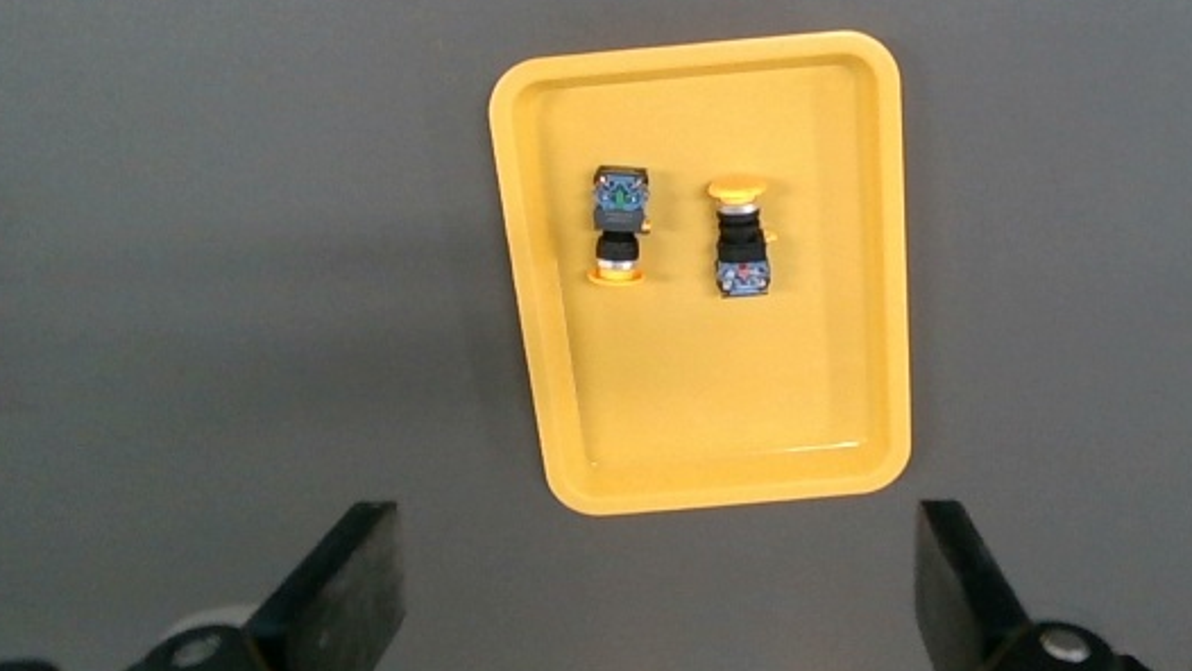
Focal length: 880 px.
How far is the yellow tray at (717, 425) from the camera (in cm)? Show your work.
True size ~ 26.9 cm
Edge pixels: (515, 292), (908, 258)
Size in pixels = sqrt((908 - 515)**2 + (292 - 258)**2) = 394 px
Depth = focal length * true size / size in pixels = 880 * 26.9 / 394 = 60.1 cm
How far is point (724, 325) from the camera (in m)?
0.639
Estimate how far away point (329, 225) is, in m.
0.619
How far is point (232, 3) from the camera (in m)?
0.579
